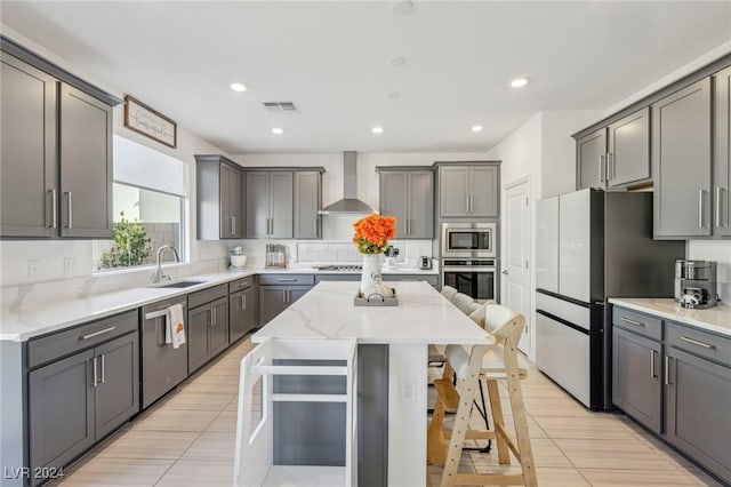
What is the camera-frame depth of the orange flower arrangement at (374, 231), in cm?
230.5
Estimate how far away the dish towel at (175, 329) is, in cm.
289.5
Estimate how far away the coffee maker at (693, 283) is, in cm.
234.8
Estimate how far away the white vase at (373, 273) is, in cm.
244.1
